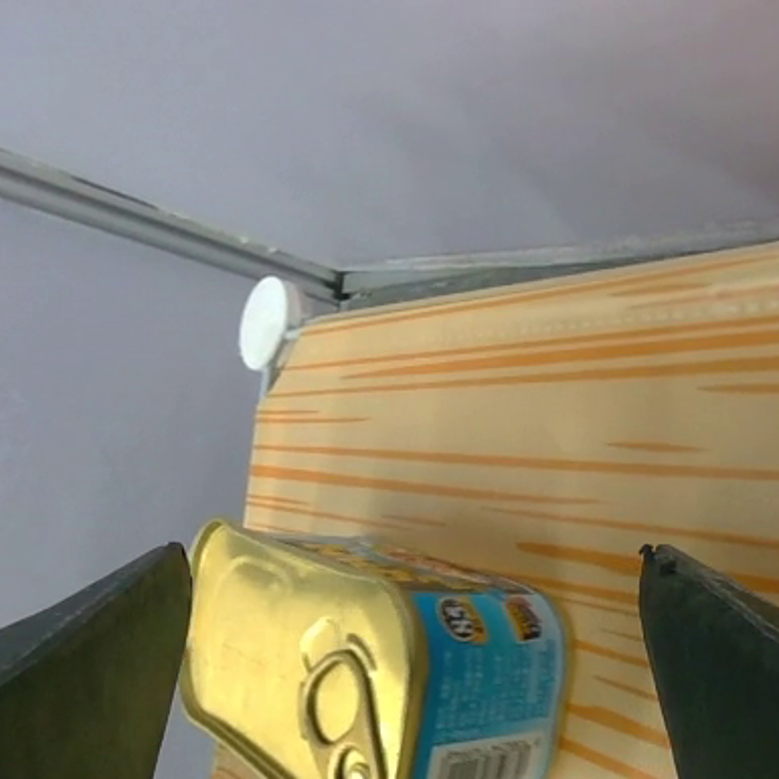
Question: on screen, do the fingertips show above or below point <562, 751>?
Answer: In the frame, the fingertips are above point <562, 751>.

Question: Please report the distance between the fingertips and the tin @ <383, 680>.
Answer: It measures 2.2 centimeters.

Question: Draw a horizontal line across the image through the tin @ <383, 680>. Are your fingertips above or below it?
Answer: In the image, the fingertips are above the tin @ <383, 680>.

